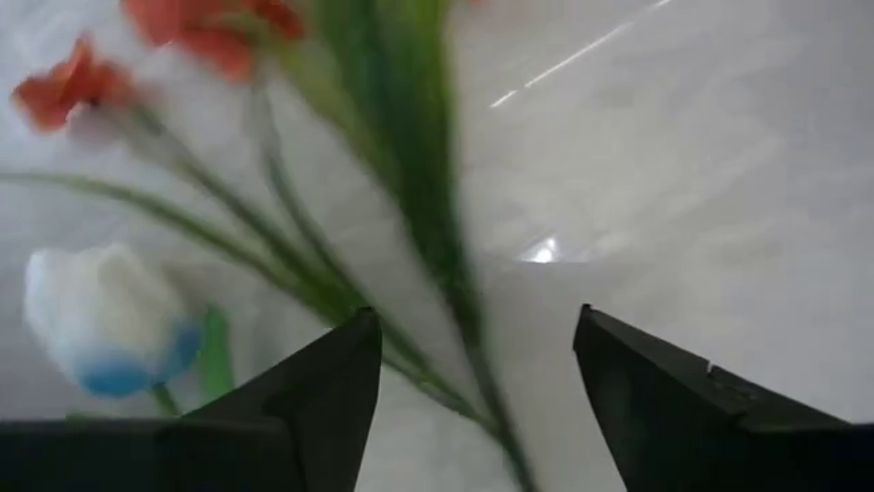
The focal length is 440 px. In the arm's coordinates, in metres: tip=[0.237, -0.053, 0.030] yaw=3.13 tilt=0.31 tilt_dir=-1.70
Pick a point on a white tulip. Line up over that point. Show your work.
White tulip: at (116, 330)
Spot straight below the gripper: (466, 301)
Error right in the picture ~ -0.106 m
Error up in the picture ~ -0.005 m
Picture right, in the arm's axes = (cos(yaw), sin(yaw)) = (cos(3.13), sin(3.13)) = (-1.000, 0.012)
Picture up, in the arm's axes = (-sin(yaw), cos(yaw)) = (-0.012, -1.000)
Move = error right * picture right + error up * picture up = -0.106 * (-1.000, 0.012) + (-0.005) * (-0.012, -1.000) = (0.106, 0.004) m
New position = tip + move = (0.237, -0.053) + (0.106, 0.004) = (0.343, -0.049) m
Distance to move = sqrt(0.106**2 + 0.004**2) = 0.106 m
Lined up before the move (within 0.02 m)? 0.106 >= 0.02, so no
